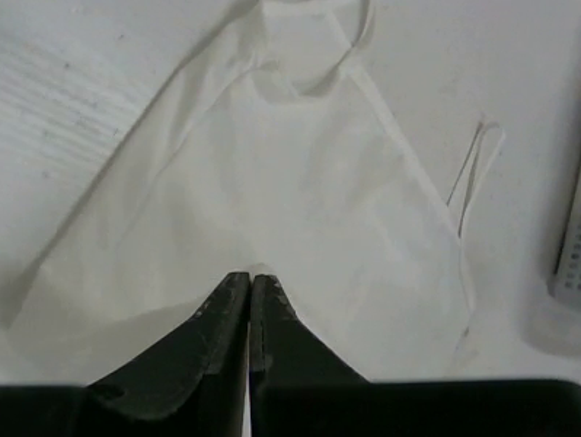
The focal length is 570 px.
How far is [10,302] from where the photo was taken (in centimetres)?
22.4

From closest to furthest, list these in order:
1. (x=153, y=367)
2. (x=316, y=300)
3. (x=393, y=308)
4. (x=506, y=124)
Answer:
1. (x=153, y=367)
2. (x=316, y=300)
3. (x=393, y=308)
4. (x=506, y=124)

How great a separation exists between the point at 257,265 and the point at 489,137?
0.269 m

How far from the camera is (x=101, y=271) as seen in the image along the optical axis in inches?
9.86

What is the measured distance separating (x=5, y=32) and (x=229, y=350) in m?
0.179

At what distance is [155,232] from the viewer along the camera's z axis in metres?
0.267

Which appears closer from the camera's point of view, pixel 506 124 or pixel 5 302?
pixel 5 302

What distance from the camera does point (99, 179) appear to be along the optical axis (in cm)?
24.5

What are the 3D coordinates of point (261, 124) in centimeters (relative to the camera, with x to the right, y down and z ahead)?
(-1.6, -5.1, 30.6)

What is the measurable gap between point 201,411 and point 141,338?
21.6 cm

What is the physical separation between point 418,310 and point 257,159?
8.08 inches

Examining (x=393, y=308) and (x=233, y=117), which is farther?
(x=393, y=308)

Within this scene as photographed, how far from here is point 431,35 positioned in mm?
407

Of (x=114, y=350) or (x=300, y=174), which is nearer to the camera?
(x=114, y=350)

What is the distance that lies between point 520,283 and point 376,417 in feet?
1.905

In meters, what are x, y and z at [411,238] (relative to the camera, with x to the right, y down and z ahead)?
(0.089, 0.014, 0.421)

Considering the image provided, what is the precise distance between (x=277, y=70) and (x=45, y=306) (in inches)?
6.65

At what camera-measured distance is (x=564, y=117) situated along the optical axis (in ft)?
1.933

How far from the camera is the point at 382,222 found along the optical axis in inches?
15.49

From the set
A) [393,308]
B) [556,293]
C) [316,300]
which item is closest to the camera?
[316,300]

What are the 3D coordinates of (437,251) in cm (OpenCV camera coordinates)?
(11.5, 2.6, 45.0)

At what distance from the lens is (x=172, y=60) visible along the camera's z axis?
263 mm

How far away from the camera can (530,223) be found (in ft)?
1.852
